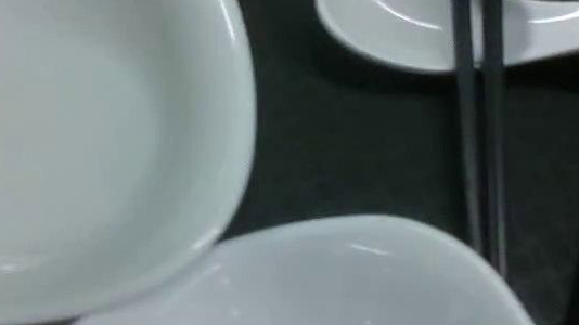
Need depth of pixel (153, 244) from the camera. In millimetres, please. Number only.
264
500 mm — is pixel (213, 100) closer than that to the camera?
Yes
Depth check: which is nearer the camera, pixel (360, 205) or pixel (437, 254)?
pixel (437, 254)
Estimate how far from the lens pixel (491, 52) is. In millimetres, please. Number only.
315
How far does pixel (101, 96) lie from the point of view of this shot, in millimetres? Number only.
315
